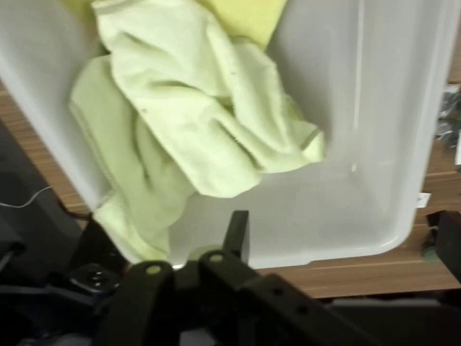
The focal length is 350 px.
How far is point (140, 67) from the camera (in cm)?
24.9
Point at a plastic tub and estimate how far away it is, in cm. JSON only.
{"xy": [361, 52], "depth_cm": 30.2}
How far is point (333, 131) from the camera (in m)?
0.357
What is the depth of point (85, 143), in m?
0.264
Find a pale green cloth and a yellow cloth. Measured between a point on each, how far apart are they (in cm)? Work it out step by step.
Pale green cloth: pixel (186, 112), depth ~ 27.2 cm
Yellow cloth: pixel (248, 17), depth ~ 25.4 cm
Gap in the image plane ~ 8.2 cm
Depth gap = 27.2 - 25.4 = 1.8 cm
Distance = sqrt(gap in the image plane**2 + depth gap**2) = sqrt(8.2**2 + 1.8**2) = 8.4 cm
